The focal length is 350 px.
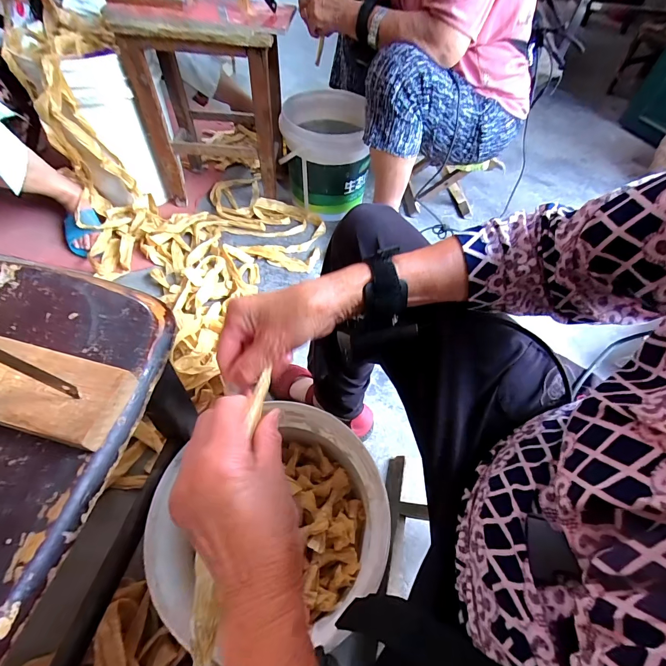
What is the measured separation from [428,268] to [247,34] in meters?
0.727

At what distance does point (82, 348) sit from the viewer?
0.302 metres

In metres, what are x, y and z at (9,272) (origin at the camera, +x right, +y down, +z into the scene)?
(-0.315, -0.059, 0.344)

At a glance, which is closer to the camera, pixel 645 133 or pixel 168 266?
pixel 168 266

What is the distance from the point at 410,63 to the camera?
0.631 meters

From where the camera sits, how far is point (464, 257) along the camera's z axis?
0.292m

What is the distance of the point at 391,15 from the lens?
64.2 cm

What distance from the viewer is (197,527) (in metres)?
0.200

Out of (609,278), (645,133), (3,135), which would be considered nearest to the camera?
(609,278)

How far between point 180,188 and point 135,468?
75.6cm

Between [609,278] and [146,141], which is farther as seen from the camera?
[146,141]

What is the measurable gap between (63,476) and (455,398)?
32.1cm

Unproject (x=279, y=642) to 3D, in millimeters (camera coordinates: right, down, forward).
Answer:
(-26, 150, 171)

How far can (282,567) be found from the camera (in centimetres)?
18.9

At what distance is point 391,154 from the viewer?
740 mm

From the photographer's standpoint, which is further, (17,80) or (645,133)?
(645,133)

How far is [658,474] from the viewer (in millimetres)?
174

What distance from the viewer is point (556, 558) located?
0.227 metres

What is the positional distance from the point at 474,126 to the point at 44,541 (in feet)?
3.107

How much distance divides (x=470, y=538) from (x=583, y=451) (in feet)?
0.370

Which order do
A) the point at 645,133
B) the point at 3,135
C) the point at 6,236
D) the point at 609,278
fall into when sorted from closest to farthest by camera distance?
1. the point at 609,278
2. the point at 3,135
3. the point at 6,236
4. the point at 645,133

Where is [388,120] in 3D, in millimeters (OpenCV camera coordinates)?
(108, -416, 690)

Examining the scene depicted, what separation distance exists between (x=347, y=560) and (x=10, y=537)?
35.6 cm
